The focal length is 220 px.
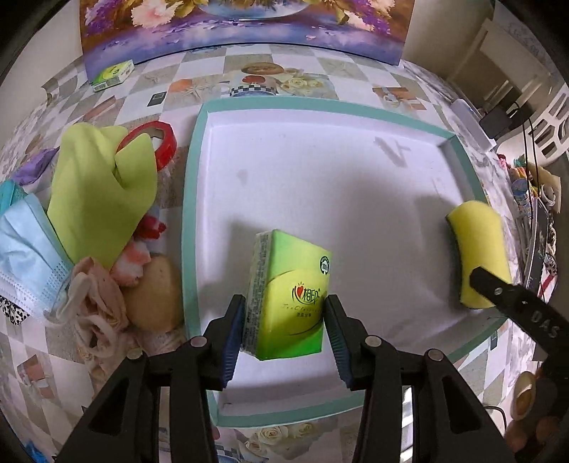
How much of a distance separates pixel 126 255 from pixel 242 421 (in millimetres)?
121

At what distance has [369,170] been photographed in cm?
18.0

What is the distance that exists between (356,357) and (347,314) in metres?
0.075

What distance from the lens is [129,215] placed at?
10.7 centimetres

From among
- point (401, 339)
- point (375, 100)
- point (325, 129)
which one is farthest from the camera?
point (375, 100)

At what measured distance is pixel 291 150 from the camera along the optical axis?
175 mm

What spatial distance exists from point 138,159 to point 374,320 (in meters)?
0.218

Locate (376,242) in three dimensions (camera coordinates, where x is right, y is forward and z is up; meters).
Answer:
(0.073, 0.161, 0.002)

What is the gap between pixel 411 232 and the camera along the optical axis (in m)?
0.169

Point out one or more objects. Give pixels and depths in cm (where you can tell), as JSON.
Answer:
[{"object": "flower painting", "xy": [242, 28]}, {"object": "potato", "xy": [153, 295], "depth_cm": 11.6}, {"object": "blue face mask", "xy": [25, 256]}, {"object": "red tape roll", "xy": [160, 139]}, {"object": "green tissue pack", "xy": [290, 295], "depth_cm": 10.6}, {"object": "lime glove", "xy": [95, 199]}]

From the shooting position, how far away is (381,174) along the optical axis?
18.1 cm

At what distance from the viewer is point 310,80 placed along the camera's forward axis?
21.5cm

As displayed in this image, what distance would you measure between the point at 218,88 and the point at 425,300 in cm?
30.0

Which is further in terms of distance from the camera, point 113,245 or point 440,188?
point 440,188

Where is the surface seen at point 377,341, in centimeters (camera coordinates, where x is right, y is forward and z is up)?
(3.8, 7.5, -3.8)

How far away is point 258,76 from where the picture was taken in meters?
0.207

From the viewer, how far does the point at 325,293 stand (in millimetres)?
119

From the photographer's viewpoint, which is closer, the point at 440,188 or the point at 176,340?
the point at 176,340
